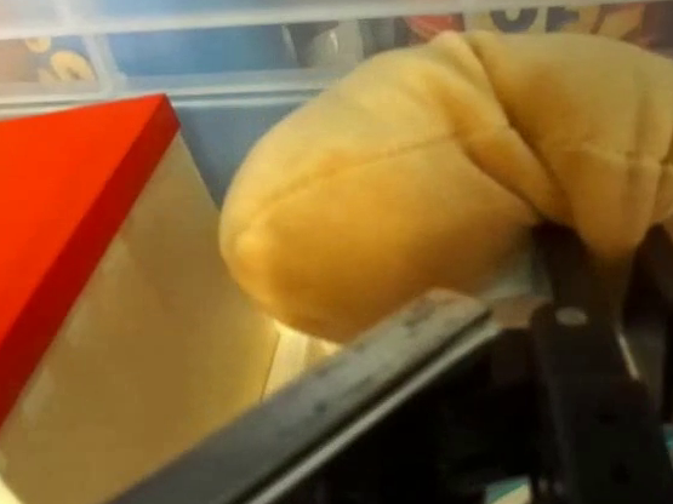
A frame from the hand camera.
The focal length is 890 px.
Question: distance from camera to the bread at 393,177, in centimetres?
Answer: About 15.2 centimetres.

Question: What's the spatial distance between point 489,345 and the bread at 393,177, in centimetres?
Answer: I get 4.2 centimetres.

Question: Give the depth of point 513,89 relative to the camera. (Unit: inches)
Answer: Depth: 5.9 inches.

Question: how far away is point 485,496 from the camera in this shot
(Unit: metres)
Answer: It's about 0.126 metres away.

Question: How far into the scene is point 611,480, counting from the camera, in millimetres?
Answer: Estimated at 86 millimetres.

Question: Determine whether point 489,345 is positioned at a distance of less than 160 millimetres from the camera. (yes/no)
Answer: Yes.

